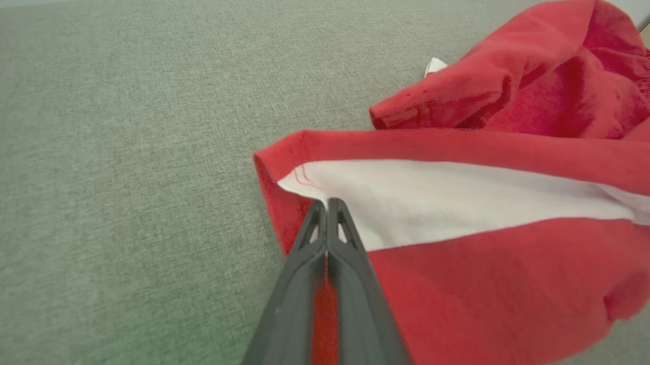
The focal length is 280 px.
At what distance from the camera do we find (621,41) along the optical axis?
208 millimetres

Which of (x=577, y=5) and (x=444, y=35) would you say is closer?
(x=577, y=5)

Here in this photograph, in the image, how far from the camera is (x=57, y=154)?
117 millimetres

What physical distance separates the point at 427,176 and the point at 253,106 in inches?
3.75

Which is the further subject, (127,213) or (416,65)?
(416,65)

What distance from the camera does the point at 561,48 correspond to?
0.141 m

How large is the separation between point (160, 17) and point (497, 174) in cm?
23.0

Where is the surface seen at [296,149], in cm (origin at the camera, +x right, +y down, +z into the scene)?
(-1.1, -1.2, 10.7)

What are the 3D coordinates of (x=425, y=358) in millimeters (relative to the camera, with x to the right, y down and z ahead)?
(33, 59, 94)

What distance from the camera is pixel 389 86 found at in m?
0.177

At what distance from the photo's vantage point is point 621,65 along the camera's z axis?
20.4cm

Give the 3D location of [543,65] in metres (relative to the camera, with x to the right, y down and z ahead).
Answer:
(0.102, -0.055, 0.129)

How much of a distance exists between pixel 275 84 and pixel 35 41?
6.09 inches

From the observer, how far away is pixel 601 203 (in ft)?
0.362

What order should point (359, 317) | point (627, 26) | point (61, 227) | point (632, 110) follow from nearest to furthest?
point (359, 317) → point (61, 227) → point (632, 110) → point (627, 26)

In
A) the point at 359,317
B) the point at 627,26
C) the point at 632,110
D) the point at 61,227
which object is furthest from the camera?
the point at 627,26

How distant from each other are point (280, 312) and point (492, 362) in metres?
0.085

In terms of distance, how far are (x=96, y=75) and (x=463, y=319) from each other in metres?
0.208

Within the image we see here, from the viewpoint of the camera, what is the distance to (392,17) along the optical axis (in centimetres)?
23.9

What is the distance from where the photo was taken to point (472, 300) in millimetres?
101

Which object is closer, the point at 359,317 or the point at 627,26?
the point at 359,317

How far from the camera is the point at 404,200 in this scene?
10.3 centimetres
